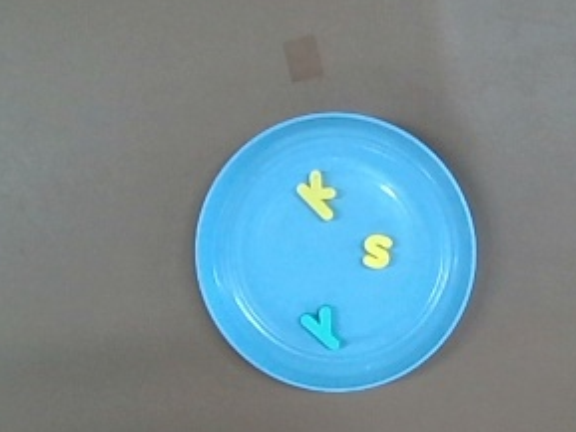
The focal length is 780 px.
Prompt: Estimate the camera's range to point (8,353). In centimetres, please. Spell it out.
Response: sixty centimetres

Prompt: camera to point (138,357) distance pls
In centimetres, please. Spell it out.
Response: fifty-eight centimetres

Prompt: what's the real distance point (8,353) to point (200,427)
In centimetres, please. Spell it out.
Response: fifteen centimetres

Prompt: what depth is point (242,140) at
In centimetres, please. Spell it out.
Response: fifty-seven centimetres

Prompt: I'd like the distance from the camera to point (200,427). In centimetres, please. Spell it out.
Response: fifty-eight centimetres

